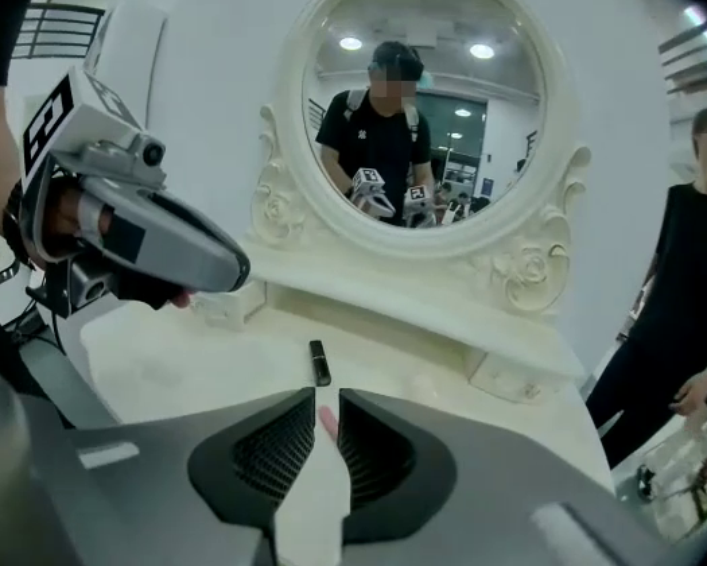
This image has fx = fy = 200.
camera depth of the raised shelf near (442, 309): 31.2 centimeters.
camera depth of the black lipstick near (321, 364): 26.5 centimeters.
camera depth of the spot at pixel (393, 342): 35.8 centimeters.
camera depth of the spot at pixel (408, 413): 7.8 centimeters.
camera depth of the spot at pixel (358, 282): 35.7 centimeters.
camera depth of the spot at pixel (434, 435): 5.9 centimeters.
